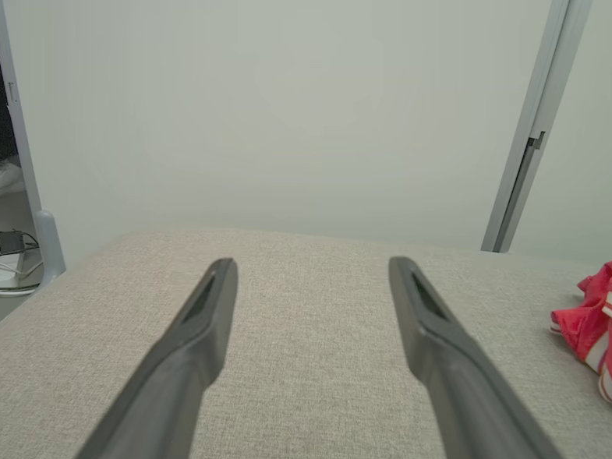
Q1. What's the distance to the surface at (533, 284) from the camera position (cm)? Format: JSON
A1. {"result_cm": 42.3}

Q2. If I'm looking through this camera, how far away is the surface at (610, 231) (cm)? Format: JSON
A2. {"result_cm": 78.1}

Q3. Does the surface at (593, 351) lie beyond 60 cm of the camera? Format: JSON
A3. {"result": false}

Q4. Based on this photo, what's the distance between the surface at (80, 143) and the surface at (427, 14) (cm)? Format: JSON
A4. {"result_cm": 70.0}

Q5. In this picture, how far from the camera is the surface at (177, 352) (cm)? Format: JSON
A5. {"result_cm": 7.4}

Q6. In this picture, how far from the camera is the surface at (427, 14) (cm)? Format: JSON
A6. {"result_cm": 63.7}

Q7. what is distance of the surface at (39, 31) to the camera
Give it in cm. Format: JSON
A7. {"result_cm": 68.5}

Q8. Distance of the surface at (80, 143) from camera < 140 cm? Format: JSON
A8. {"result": true}

